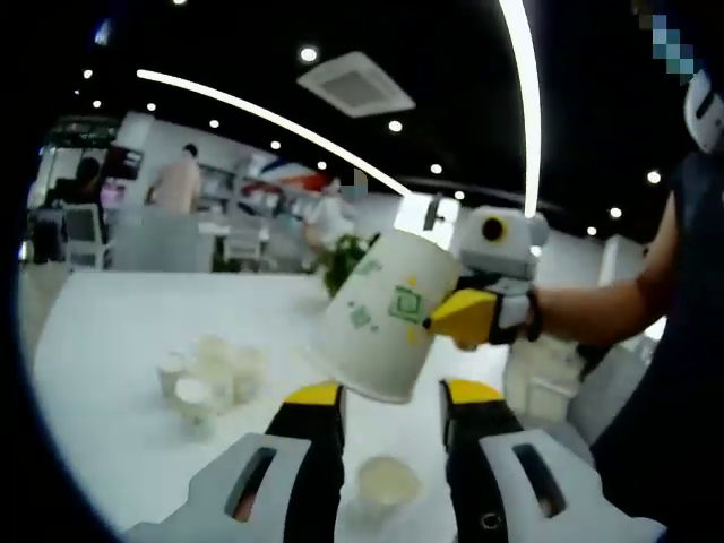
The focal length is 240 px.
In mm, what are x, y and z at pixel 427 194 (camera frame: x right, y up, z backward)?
(1027, 2165, -5871)

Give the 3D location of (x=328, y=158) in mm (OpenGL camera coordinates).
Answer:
(-1513, 3098, -5580)

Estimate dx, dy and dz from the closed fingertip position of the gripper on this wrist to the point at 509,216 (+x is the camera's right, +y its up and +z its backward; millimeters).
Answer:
(118, 109, -77)

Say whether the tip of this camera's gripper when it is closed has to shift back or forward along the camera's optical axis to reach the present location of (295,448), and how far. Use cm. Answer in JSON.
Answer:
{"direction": "back", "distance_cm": 7.0}

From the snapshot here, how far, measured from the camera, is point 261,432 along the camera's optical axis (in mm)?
277

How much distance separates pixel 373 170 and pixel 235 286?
4.557 meters

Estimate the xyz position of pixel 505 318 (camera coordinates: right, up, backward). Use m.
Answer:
(0.081, -0.027, -0.149)

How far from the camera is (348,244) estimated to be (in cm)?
87.3

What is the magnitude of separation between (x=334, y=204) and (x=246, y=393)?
4.756 ft

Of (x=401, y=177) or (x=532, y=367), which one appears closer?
(x=532, y=367)

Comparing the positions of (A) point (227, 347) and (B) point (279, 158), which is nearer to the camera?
(A) point (227, 347)

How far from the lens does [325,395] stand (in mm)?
87

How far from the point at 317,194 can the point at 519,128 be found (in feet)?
16.160

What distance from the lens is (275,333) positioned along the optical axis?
613mm

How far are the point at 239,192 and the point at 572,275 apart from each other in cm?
723.5

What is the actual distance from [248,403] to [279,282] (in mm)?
866

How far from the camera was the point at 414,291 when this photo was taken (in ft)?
0.371

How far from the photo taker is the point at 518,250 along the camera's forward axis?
19.6 centimetres

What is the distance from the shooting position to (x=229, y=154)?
3.709 m

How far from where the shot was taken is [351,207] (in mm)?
1659

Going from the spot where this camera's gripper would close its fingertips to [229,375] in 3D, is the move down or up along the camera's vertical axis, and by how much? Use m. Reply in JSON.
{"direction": "down", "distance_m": 0.092}

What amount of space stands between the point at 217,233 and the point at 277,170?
3.346 metres

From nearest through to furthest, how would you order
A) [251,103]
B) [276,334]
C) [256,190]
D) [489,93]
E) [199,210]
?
1. [276,334]
2. [489,93]
3. [251,103]
4. [199,210]
5. [256,190]

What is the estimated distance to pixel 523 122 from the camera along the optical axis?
207.9cm

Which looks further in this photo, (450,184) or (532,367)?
(450,184)

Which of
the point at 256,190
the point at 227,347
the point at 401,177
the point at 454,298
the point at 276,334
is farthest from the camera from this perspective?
the point at 401,177

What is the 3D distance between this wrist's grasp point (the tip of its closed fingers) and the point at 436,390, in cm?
49.3
